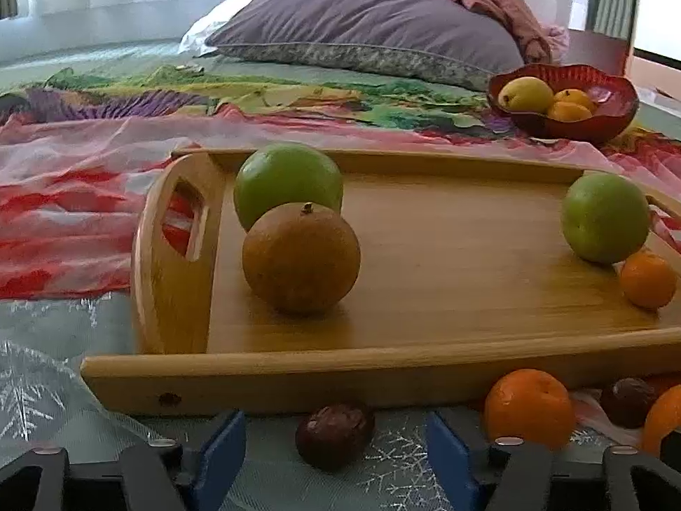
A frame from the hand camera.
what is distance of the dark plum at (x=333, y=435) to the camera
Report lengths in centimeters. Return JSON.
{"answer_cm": 16.7}

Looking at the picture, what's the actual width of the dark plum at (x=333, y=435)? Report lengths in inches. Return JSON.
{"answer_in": 0.8}

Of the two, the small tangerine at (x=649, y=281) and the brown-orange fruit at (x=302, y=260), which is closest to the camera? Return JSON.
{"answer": "brown-orange fruit"}

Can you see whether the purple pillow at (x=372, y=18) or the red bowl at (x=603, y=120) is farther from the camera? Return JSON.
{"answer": "purple pillow"}

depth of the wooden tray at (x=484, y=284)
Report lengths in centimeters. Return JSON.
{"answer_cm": 27.3}

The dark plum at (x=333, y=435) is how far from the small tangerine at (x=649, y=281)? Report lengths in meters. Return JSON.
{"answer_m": 0.201}

